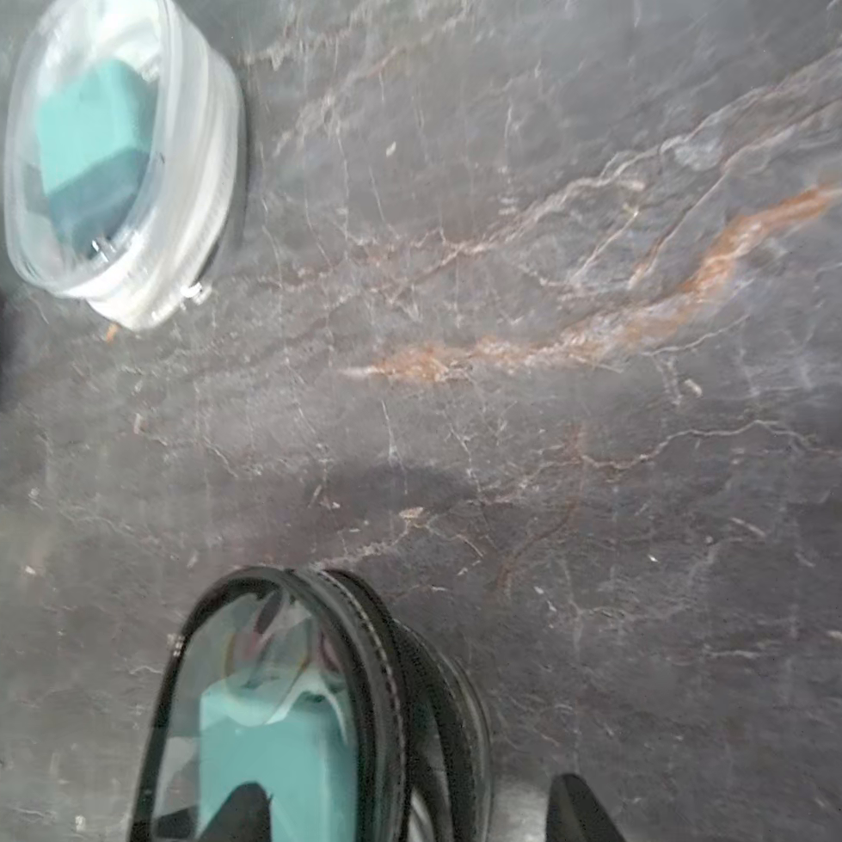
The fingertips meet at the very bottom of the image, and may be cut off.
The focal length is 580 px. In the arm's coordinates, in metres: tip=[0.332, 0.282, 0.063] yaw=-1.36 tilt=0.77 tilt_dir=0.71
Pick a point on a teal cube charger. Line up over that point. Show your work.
Teal cube charger: at (95, 116)
Spot straight below the gripper: (490, 764)
Offset right in the picture ~ -0.115 m
Offset up in the picture ~ 0.180 m
Picture right, in the arm's axes = (cos(yaw), sin(yaw)) = (cos(-1.36), sin(-1.36)) = (0.209, -0.978)
Picture up, in the arm's axes = (-sin(yaw), cos(yaw)) = (0.978, 0.209)
Move = offset right * picture right + offset up * picture up = -0.115 * (0.209, -0.978) + 0.180 * (0.978, 0.209) = (0.152, 0.150) m
New position = tip + move = (0.332, 0.282) + (0.152, 0.150) = (0.484, 0.432) m
Distance to move = sqrt(0.152**2 + 0.150**2) = 0.214 m
Lined up to begin with (within 0.02 m)? 0.214 >= 0.02, so no
